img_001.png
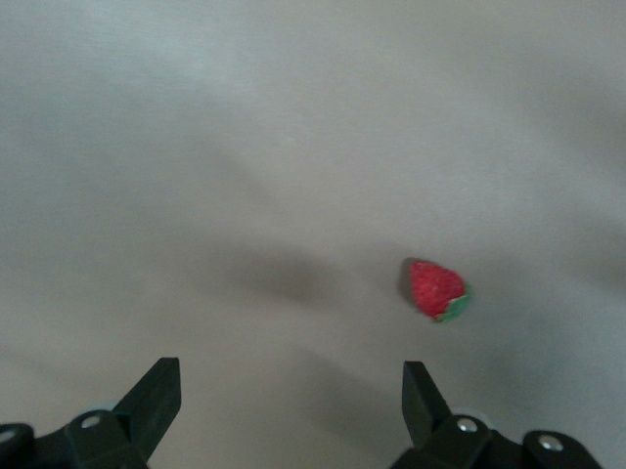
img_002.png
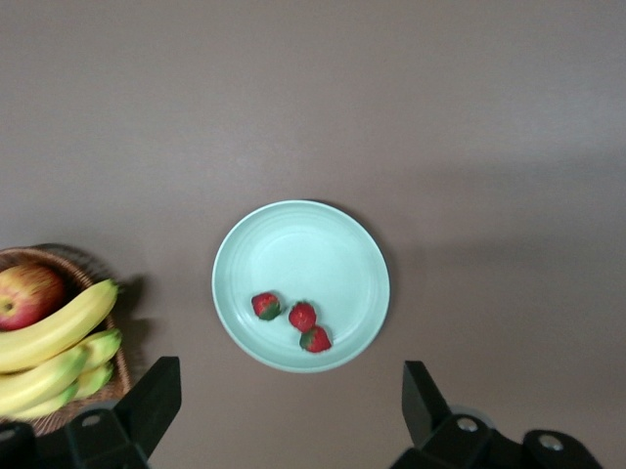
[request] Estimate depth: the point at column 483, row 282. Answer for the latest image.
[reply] Approx. 421 millimeters
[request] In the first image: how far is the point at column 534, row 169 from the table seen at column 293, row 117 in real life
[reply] Approx. 141 millimeters
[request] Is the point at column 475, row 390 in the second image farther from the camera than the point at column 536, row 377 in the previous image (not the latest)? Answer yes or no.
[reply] Yes
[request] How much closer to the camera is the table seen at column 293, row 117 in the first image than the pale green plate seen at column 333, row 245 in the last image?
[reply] 216 millimeters
